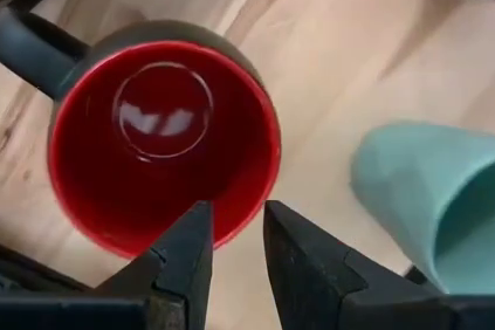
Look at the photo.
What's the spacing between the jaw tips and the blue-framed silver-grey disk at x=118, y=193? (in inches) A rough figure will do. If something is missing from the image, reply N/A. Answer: N/A
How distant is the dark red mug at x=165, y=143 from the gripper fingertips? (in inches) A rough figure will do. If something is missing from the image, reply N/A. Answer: 5 inches
